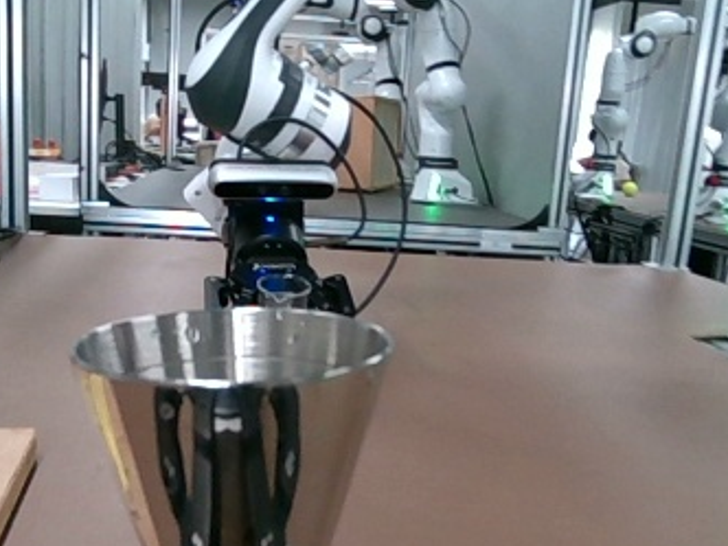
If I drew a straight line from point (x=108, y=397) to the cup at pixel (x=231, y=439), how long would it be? around 17 mm
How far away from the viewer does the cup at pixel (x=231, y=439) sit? around 99 mm
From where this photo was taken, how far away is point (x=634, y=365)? around 848 mm
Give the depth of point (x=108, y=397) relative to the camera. around 103 mm
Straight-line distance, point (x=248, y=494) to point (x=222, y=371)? around 40 mm
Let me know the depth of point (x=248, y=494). around 102 mm
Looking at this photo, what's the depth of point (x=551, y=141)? around 2302 mm
